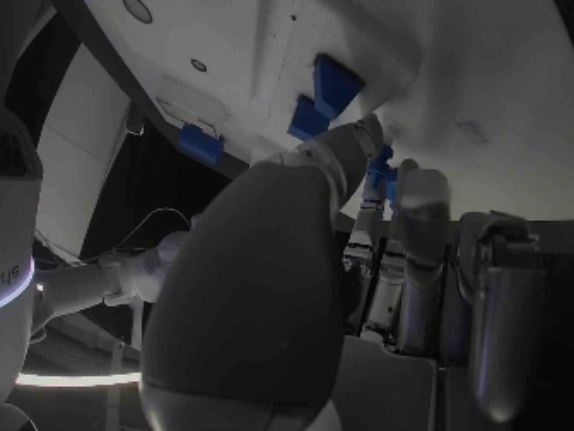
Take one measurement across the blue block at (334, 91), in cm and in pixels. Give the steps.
Real size ≈ 1.7 cm
Opposite edges: (314, 78), (349, 102)
Size in the image = sqrt((349 - 314)^2 + (102 - 78)^2) = 42 px
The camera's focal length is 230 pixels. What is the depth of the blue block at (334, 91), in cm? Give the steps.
Depth = focal length * real size / size in the image = 230 * 1.7 / 42 = 9.3 cm
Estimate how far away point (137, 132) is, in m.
1.275
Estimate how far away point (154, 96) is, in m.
0.256
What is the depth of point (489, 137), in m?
0.101
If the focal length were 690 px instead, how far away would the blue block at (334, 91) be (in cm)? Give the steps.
Depth = focal length * real size / size in the image = 690 * 1.7 / 42 = 27.9 cm
